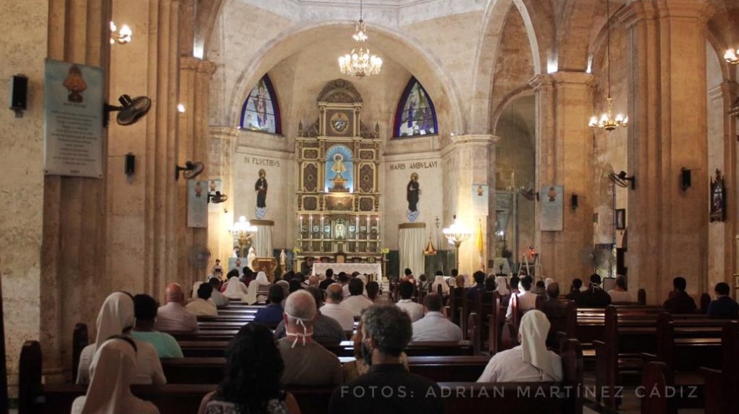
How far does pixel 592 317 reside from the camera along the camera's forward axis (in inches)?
409

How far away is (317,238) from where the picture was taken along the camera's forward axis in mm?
32241

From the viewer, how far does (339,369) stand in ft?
15.1

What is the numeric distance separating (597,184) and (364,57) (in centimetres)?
866

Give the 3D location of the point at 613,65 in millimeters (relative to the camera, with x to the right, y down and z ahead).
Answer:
(7453, -4343, 24939)

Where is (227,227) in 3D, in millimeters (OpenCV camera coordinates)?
(-4791, 696, 27392)

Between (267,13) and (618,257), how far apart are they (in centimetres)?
1408

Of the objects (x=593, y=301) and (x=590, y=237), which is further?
(x=590, y=237)

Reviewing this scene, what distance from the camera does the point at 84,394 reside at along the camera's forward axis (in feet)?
15.1

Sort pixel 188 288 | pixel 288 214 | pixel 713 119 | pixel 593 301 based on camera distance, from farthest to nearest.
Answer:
1. pixel 288 214
2. pixel 713 119
3. pixel 188 288
4. pixel 593 301

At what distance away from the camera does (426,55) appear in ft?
94.0

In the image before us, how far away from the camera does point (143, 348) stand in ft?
15.2

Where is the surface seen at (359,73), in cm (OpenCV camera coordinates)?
(-32, -408, 2478)

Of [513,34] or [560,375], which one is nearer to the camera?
[560,375]

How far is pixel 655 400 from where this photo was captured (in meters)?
3.56

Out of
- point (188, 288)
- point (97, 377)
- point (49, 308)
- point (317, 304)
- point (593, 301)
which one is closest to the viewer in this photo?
point (97, 377)

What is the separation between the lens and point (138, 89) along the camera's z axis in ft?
40.6

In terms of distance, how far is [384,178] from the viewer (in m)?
33.7

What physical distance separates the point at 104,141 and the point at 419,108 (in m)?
25.6

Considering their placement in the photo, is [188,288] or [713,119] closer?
[188,288]

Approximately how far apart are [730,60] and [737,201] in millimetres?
6795

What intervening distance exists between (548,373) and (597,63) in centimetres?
2225

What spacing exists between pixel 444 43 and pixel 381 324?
25609 mm
